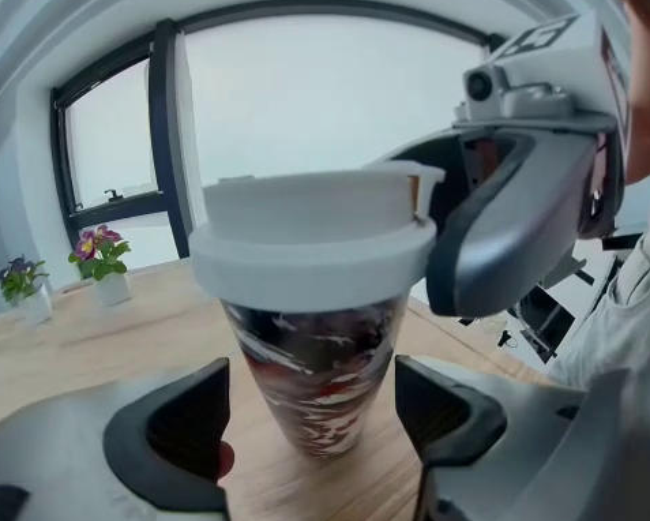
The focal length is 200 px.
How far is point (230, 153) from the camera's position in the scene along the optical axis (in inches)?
33.01

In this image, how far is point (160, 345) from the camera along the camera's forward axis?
0.214m

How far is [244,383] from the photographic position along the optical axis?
0.606 ft

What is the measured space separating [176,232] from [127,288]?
66.7 centimetres

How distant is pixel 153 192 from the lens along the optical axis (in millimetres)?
799

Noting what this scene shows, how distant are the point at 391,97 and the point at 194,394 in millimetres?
1165

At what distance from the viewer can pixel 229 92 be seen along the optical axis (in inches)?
28.39

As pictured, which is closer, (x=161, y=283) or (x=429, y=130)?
(x=161, y=283)

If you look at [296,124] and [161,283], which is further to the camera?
[296,124]

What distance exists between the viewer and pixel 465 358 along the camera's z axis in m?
0.209

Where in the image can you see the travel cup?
(314, 364)

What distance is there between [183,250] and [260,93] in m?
0.827

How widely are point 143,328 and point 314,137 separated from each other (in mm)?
932

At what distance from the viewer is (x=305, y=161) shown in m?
0.893

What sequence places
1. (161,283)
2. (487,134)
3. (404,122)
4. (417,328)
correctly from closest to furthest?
(487,134) → (417,328) → (161,283) → (404,122)

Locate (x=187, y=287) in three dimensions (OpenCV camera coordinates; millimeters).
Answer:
(-273, 53, 358)

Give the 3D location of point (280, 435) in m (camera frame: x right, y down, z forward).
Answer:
(-0.036, 0.149, 0.141)

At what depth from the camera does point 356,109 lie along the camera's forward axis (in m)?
0.817
